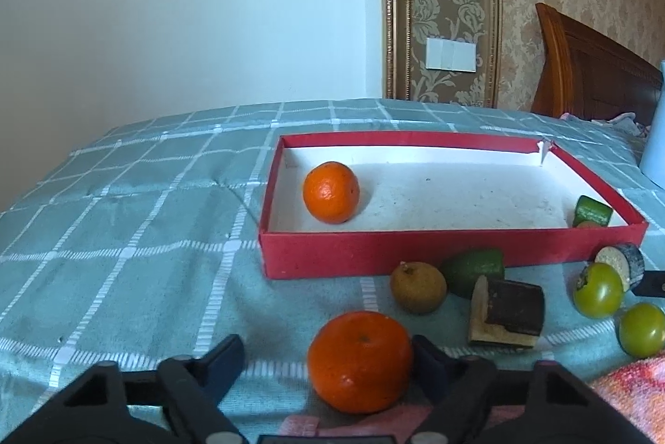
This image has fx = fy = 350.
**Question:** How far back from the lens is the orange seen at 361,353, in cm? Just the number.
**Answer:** 12.9

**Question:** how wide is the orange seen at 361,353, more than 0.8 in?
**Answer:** yes

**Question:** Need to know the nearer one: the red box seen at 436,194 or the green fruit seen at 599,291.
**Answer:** green fruit

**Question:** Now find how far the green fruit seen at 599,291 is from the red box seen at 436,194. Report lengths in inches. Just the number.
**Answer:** 6.7

